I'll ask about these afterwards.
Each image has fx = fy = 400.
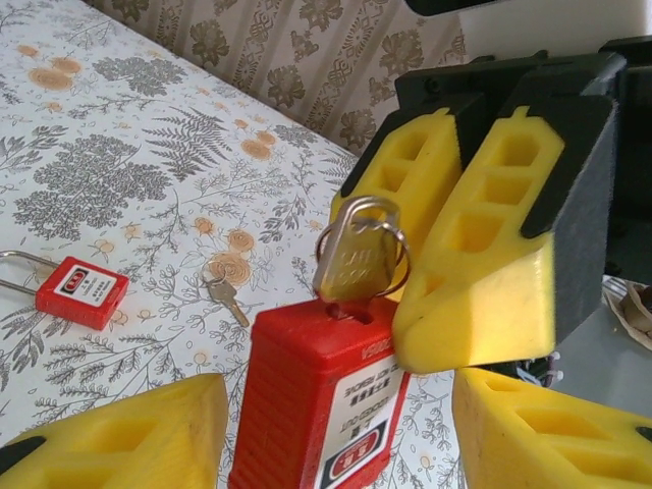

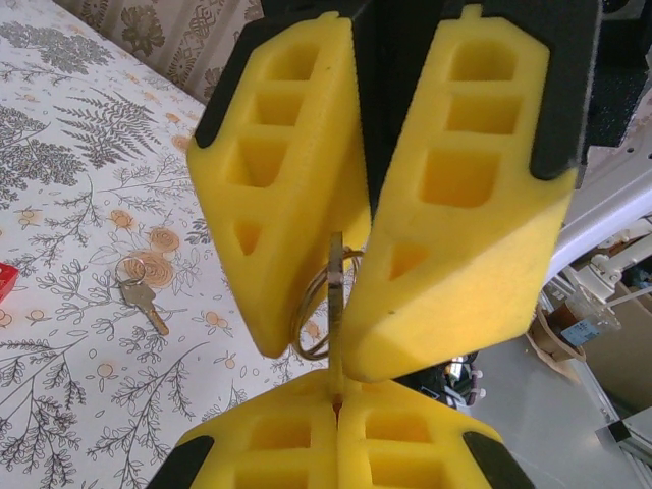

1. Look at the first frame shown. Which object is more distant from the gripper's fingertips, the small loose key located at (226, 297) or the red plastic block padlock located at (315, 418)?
The small loose key
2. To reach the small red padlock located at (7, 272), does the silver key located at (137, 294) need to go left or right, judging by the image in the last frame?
Left
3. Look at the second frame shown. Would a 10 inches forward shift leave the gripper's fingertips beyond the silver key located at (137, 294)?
Yes
